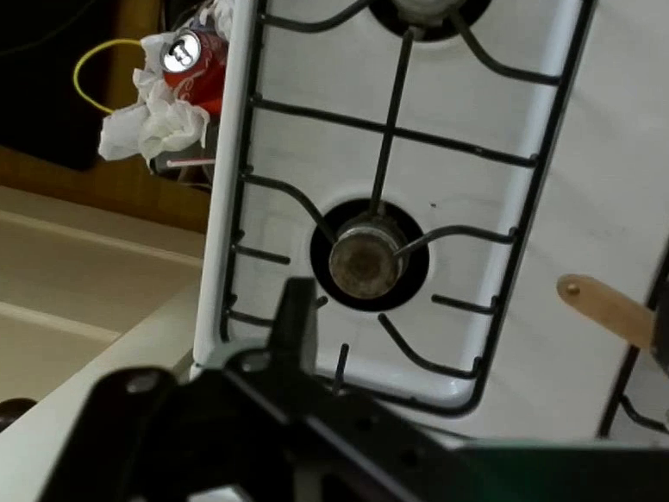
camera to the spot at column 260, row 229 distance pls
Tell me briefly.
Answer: It's about 20.7 in away.
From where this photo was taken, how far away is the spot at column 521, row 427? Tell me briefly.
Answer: Its depth is about 20.5 in.
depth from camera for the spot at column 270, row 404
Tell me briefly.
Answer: The camera is 4.1 in from the spot at column 270, row 404.
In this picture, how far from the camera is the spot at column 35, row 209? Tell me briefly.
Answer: It's roughly 57.1 in from the lens.
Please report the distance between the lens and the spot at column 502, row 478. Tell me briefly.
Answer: Looks like 3.2 in.
